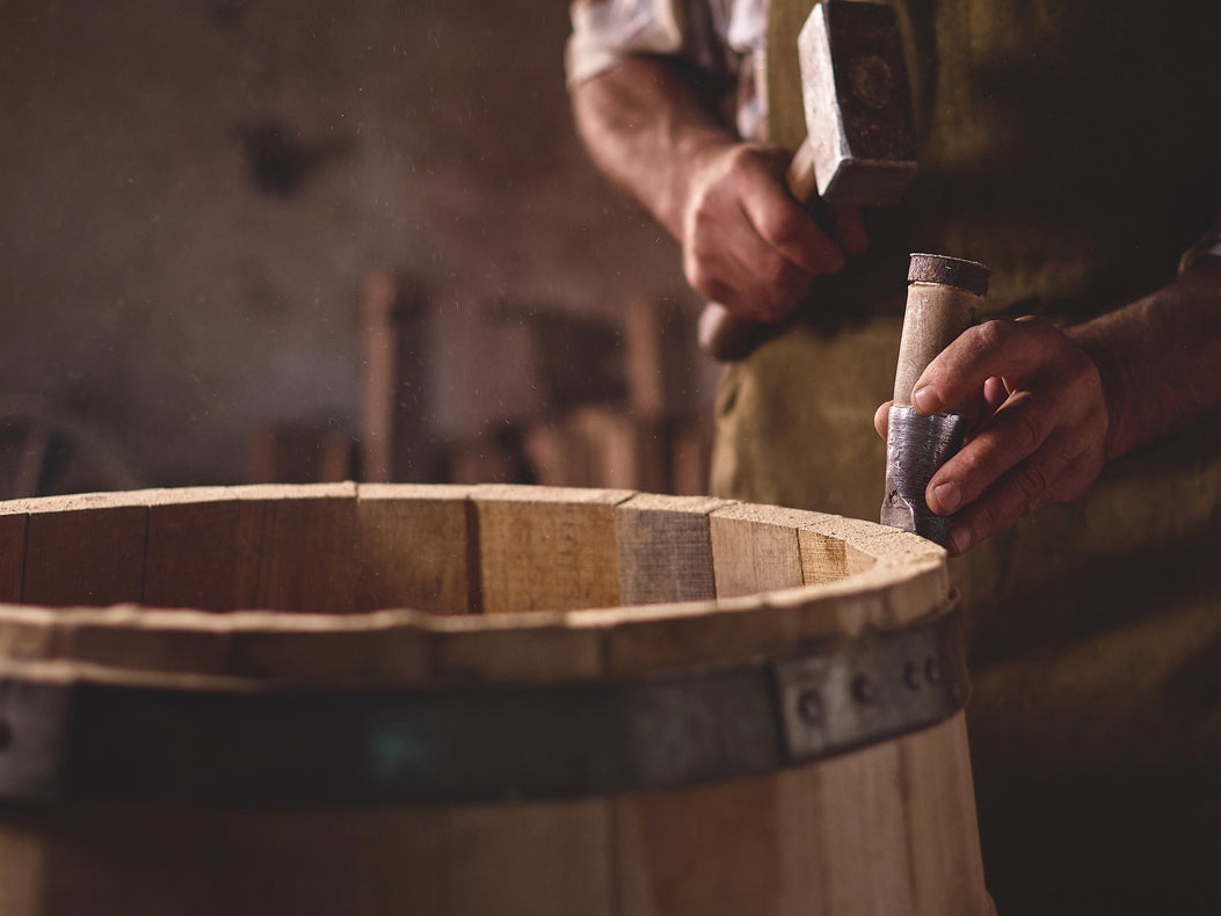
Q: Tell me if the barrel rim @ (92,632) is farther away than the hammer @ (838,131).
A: No
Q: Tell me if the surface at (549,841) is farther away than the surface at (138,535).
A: No
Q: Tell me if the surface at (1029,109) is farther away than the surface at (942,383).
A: Yes
